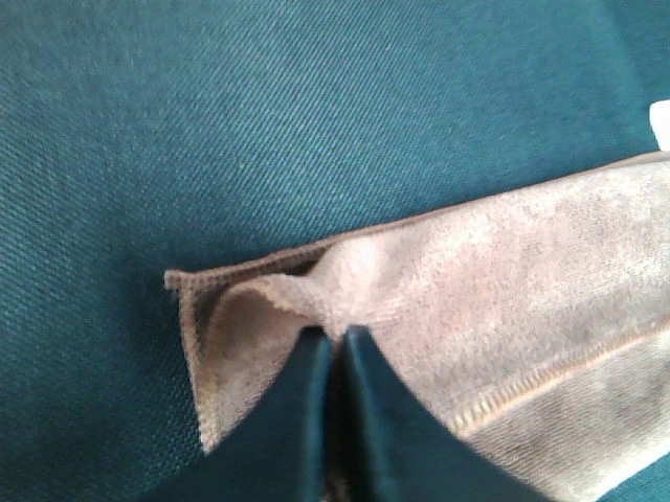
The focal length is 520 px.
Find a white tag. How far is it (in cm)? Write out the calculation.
Location: (662, 123)
Edge pixels: (659, 101), (659, 149)
Size in pixels = 149 - 101 = 48 px
Real size ≈ 2.7 cm
Distance = focal length * real size / size in pixels = 520 * 2.7 / 48 = 29.2 cm
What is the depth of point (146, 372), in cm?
16.4
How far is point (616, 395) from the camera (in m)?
0.209
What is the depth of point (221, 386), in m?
0.162
